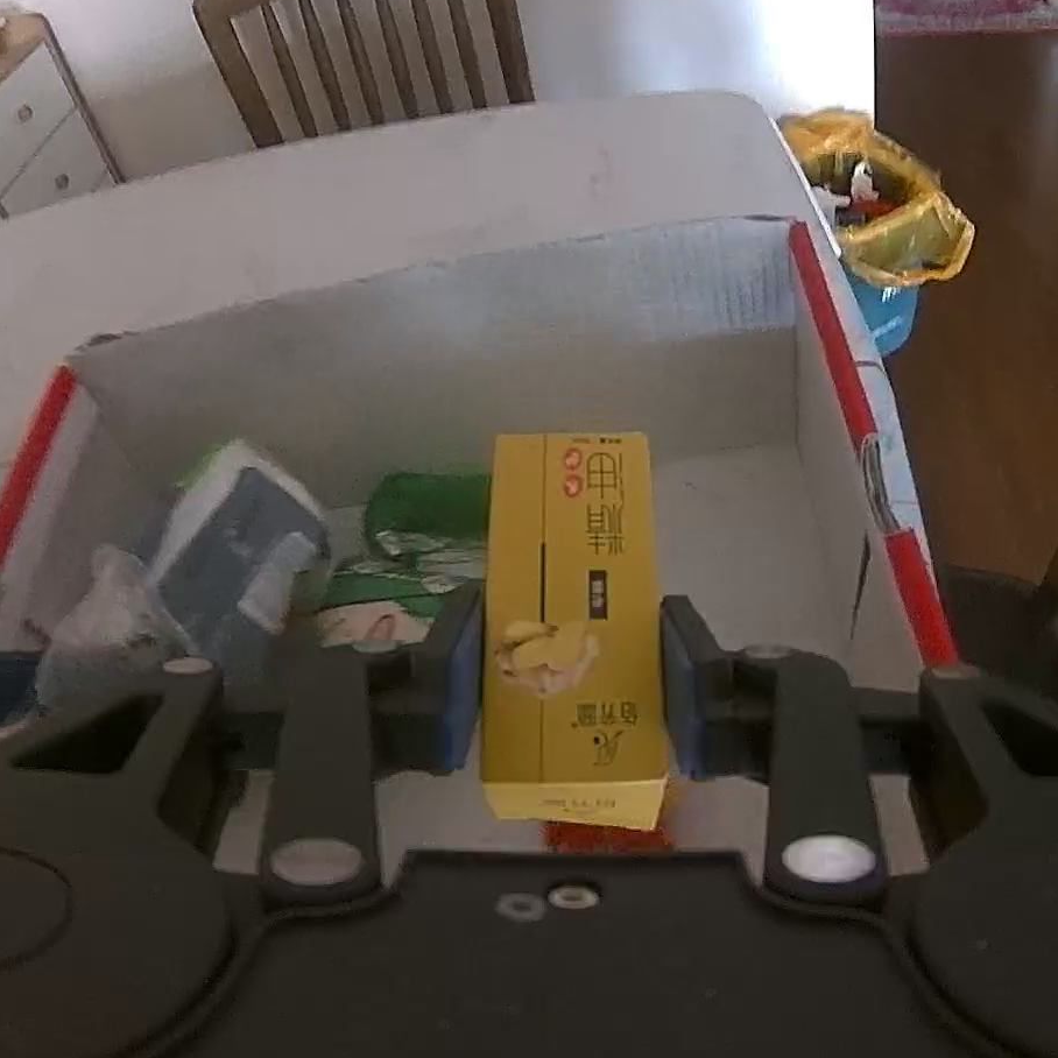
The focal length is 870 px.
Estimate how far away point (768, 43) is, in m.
1.202
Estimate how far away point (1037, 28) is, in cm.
207.5
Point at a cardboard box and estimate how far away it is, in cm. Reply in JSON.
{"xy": [571, 584], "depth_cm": 13.8}
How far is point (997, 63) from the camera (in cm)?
196.4
